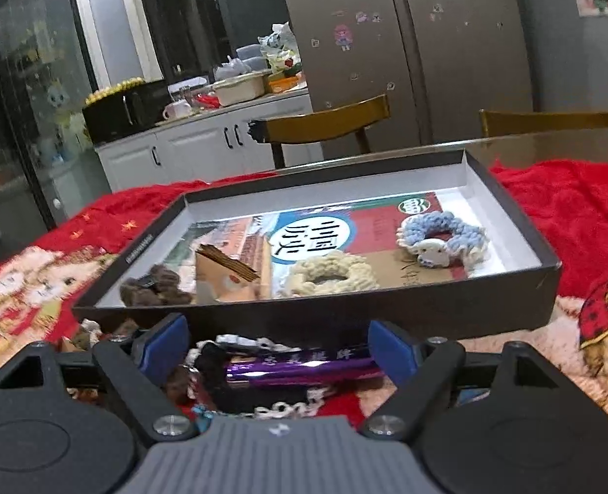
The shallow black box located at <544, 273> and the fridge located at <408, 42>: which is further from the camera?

The fridge

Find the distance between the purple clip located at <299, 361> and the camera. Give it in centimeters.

Roughly 18.3 cm

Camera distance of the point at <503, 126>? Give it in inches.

Roughly 23.1 in

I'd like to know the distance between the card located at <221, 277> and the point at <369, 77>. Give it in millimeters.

Roughly 1277 mm

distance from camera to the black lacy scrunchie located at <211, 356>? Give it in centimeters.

Roughly 19.3 cm

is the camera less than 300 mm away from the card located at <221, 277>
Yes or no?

Yes

